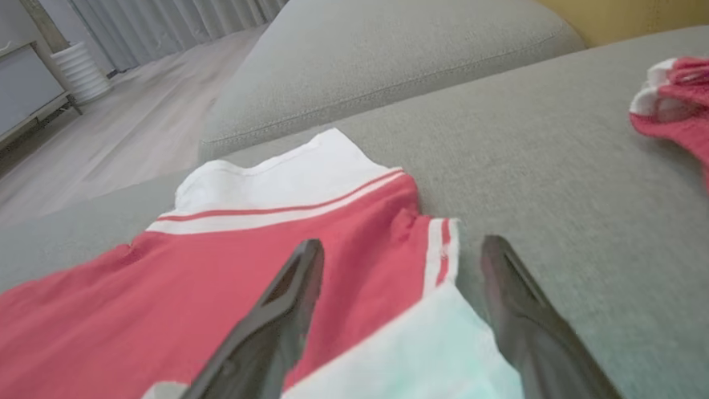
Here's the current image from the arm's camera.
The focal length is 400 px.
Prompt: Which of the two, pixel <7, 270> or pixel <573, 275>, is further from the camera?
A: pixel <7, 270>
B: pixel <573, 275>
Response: A

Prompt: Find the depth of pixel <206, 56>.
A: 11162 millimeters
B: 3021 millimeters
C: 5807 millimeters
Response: B

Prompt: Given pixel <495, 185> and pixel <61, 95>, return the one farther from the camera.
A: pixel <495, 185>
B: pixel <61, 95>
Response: B

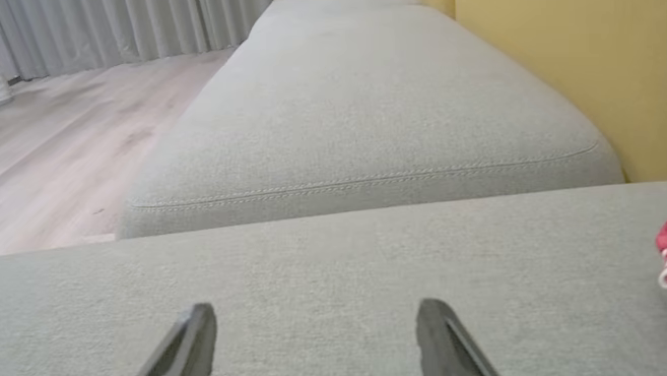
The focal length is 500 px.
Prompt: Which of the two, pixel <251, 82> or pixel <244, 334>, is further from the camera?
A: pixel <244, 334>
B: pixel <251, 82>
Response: B

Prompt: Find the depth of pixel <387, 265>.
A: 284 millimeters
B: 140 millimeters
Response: A

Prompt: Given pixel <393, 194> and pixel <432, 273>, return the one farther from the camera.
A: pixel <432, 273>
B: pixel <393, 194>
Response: B

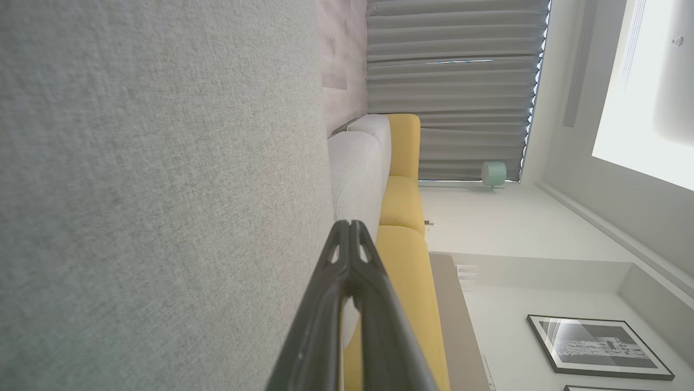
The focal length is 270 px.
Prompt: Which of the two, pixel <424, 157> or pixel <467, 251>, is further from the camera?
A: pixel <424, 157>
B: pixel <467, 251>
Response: A

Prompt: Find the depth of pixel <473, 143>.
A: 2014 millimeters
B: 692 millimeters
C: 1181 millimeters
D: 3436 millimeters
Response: D

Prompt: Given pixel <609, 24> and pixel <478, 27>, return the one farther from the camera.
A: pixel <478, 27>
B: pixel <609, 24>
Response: A

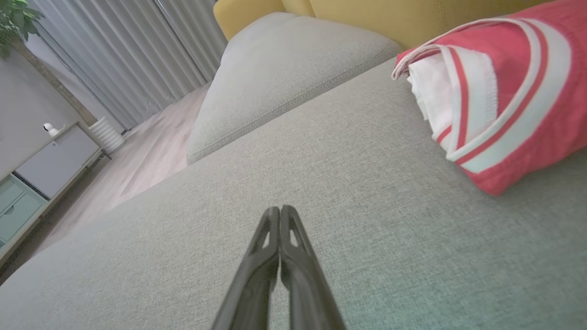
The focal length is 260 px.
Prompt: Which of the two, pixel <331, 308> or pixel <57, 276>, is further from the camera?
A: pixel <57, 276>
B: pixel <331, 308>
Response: A

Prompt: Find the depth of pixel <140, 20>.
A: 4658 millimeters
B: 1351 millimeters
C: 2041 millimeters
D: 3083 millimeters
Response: D

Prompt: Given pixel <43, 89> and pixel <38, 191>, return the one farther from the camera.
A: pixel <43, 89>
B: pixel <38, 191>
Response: A

